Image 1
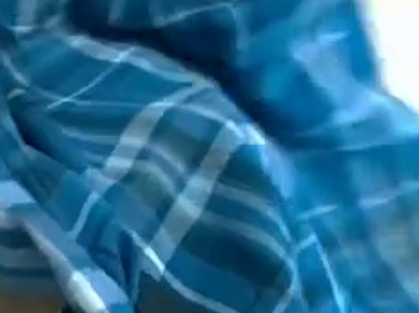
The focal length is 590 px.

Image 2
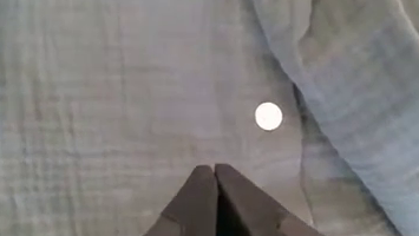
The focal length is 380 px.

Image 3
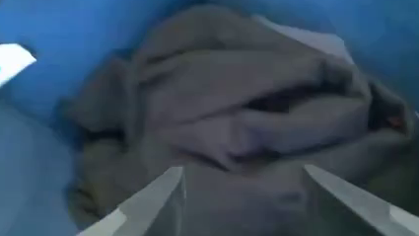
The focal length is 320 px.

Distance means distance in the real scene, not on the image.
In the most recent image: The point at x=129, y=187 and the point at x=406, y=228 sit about 21.9 centimetres from each other.
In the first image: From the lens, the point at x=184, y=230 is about 17.2 centimetres away.
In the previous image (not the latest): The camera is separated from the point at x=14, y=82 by 13.7 centimetres.
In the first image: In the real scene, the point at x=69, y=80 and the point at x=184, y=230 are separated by 6.0 centimetres, point to point.
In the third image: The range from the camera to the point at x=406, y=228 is 6.3 centimetres.
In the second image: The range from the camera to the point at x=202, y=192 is 8.4 centimetres.
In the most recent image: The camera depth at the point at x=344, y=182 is 8.9 centimetres.
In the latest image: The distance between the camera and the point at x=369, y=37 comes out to 26.3 centimetres.
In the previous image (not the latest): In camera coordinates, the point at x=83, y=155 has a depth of 14.3 centimetres.
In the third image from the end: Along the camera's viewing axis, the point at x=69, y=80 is 18.6 centimetres out.
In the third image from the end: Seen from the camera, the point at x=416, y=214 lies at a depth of 24.4 centimetres.
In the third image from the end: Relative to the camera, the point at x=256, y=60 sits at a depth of 21.6 centimetres.
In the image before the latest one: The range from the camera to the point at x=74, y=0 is 14.8 centimetres.
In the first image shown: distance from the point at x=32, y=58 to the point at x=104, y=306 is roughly 12.7 centimetres
